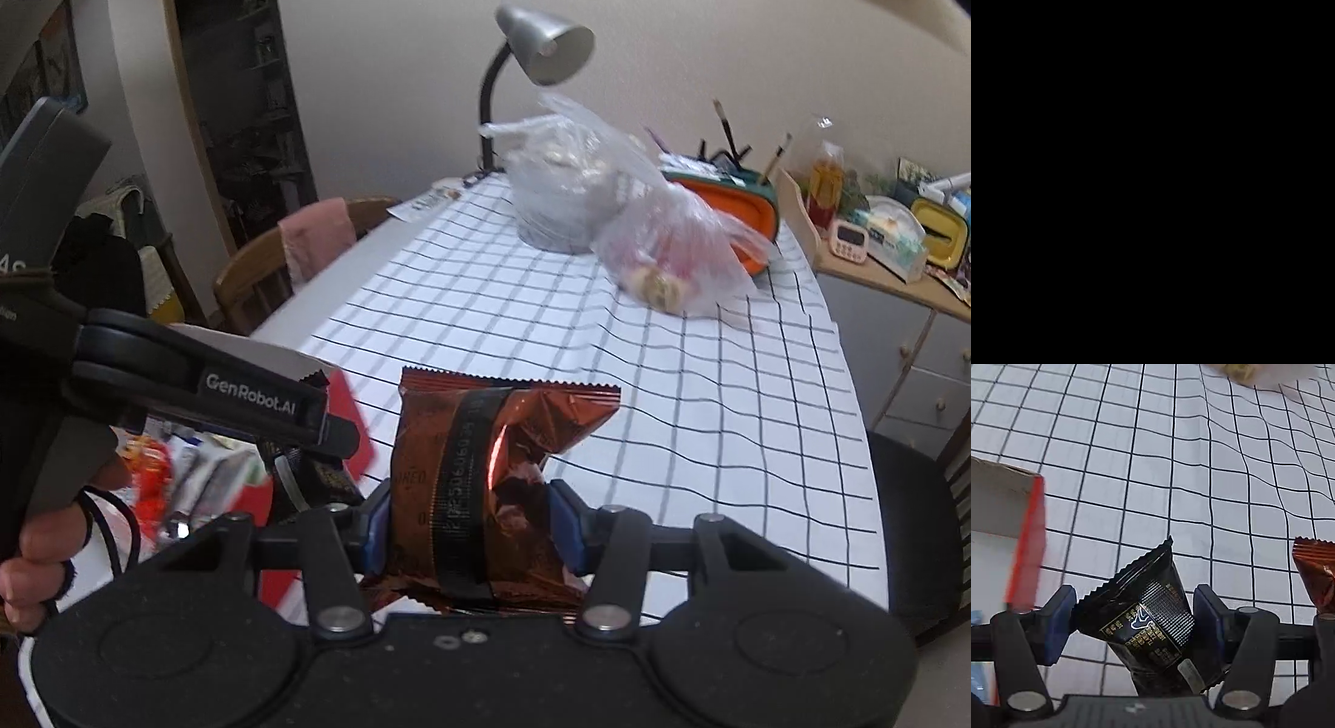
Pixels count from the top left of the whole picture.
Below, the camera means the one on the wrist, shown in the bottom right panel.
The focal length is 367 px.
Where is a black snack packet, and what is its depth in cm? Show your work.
Pixel: (1146, 618)
Opposite edges: (1099, 639), (1192, 613)
Size in pixels = sqrt((1192 - 1099)^2 + (639 - 613)^2) = 97 px
Real size: about 3.7 cm
Distance = focal length * real size / size in pixels = 367 * 3.7 / 97 = 14.0 cm
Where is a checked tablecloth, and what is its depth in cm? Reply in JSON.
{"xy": [1138, 435], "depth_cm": 42.5}
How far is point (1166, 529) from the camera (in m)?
0.365
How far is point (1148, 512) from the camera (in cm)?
37.2
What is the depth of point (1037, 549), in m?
0.272
